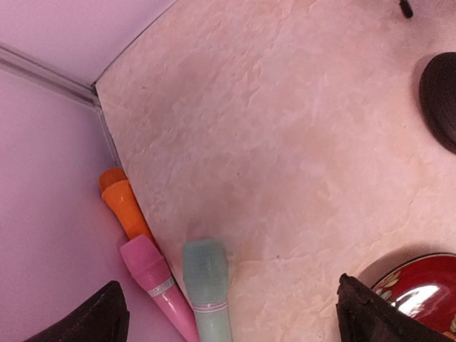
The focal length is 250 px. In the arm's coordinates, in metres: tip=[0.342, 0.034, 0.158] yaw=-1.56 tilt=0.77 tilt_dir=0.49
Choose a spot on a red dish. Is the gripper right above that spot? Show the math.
Red dish: pixel (420, 288)
Going straight down, the gripper lands at: (295, 253)
Gap right in the picture ≈ 0.121 m
Gap up in the picture ≈ -0.042 m
Picture right, in the arm's axes = (cos(yaw), sin(yaw)) = (cos(-1.56), sin(-1.56)) = (0.011, -1.000)
Picture up, in the arm's axes = (-sin(yaw), cos(yaw)) = (1.000, 0.011)
Move = gap right × picture right + gap up × picture up = 0.121 × (0.011, -1.000) + (-0.042) × (1.000, 0.011) = (-0.041, -0.121) m
Target = tip + move = (0.342, 0.034) + (-0.041, -0.121) = (0.301, -0.087) m
Distance to move = √((-0.041)² + (-0.121)²) = 0.128 m
Lined up (within 0.02 m)? 0.128 ≥ 0.02, so no
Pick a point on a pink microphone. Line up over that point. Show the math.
Pink microphone: pixel (147, 266)
Going straight down, the gripper lands at: (295, 253)
Gap right in the picture ≈ -0.155 m
Gap up in the picture ≈ -0.018 m
Picture right, in the arm's axes = (cos(yaw), sin(yaw)) = (cos(-1.56), sin(-1.56)) = (0.011, -1.000)
Picture up, in the arm's axes = (-sin(yaw), cos(yaw)) = (1.000, 0.011)
Move = gap right × picture right + gap up × picture up = -0.155 × (0.011, -1.000) + (-0.018) × (1.000, 0.011) = (-0.020, 0.155) m
Target = tip + move = (0.342, 0.034) + (-0.020, 0.155) = (0.322, 0.189) m
Distance to move = √((-0.020)² + 0.155²) = 0.156 m
Lined up before moving (within 0.02 m)? 0.156 ≥ 0.02, so no
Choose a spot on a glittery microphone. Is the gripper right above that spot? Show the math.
Glittery microphone: pixel (204, 266)
Going straight down, the gripper lands at: (295, 253)
Gap right in the picture ≈ -0.080 m
Gap up in the picture ≈ -0.010 m
Picture right, in the arm's axes = (cos(yaw), sin(yaw)) = (cos(-1.56), sin(-1.56)) = (0.011, -1.000)
Picture up, in the arm's axes = (-sin(yaw), cos(yaw)) = (1.000, 0.011)
Move = gap right × picture right + gap up × picture up = -0.080 × (0.011, -1.000) + (-0.010) × (1.000, 0.011) = (-0.011, 0.080) m
Target = tip + move = (0.342, 0.034) + (-0.011, 0.080) = (0.331, 0.114) m
Distance to move = √((-0.011)² + 0.080²) = 0.081 m
Lined up (within 0.02 m)? 0.081 ≥ 0.02, so no
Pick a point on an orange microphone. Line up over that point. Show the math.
Orange microphone: pixel (117, 195)
Going straight down, the gripper lands at: (295, 253)
Gap right in the picture ≈ -0.223 m
Gap up in the picture ≈ 0.067 m
Picture right, in the arm's axes = (cos(yaw), sin(yaw)) = (cos(-1.56), sin(-1.56)) = (0.011, -1.000)
Picture up, in the arm's axes = (-sin(yaw), cos(yaw)) = (1.000, 0.011)
Move = gap right × picture right + gap up × picture up = -0.223 × (0.011, -1.000) + 0.067 × (1.000, 0.011) = (0.065, 0.224) m
Target = tip + move = (0.342, 0.034) + (0.065, 0.224) = (0.407, 0.258) m
Distance to move = √(0.065² + 0.224²) = 0.233 m
Lined up before moving (within 0.02 m)? 0.233 ≥ 0.02, so no
